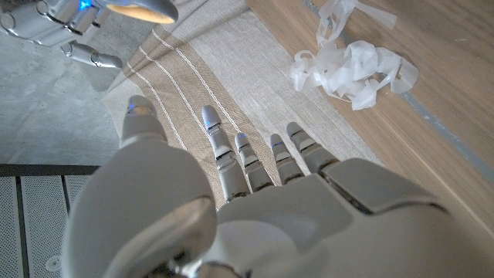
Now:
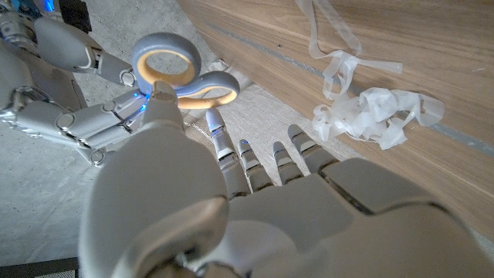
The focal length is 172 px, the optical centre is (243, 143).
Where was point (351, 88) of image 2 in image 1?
[342, 36]
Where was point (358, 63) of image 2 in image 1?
[355, 7]
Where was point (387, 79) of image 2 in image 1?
[378, 34]
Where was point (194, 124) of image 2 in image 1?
[177, 49]
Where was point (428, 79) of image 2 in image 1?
[414, 42]
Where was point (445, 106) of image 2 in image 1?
[419, 76]
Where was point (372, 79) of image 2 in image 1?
[364, 30]
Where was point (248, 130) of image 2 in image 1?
[235, 66]
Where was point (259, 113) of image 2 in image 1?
[250, 49]
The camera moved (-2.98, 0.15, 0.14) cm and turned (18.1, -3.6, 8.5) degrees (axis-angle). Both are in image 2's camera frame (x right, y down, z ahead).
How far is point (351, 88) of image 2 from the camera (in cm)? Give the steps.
Same point in image 1: (342, 36)
Lens distortion: small, but non-square pixels can throw off triangulation
Estimated depth ≈ 31.0 cm
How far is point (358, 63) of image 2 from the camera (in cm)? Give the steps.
Same point in image 1: (355, 7)
Lens distortion: small, but non-square pixels can throw off triangulation
Estimated depth ≈ 25.4 cm
